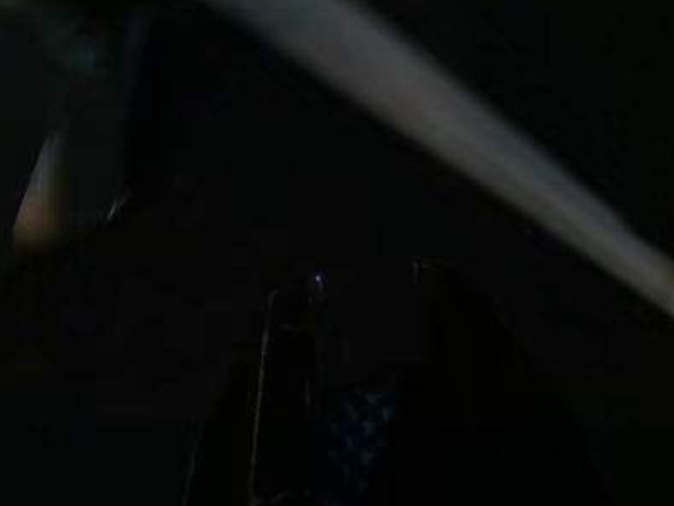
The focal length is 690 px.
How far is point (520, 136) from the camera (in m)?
0.580
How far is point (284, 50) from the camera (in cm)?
56.3
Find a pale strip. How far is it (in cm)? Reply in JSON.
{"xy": [331, 48], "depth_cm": 56.5}
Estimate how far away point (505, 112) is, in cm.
57.7
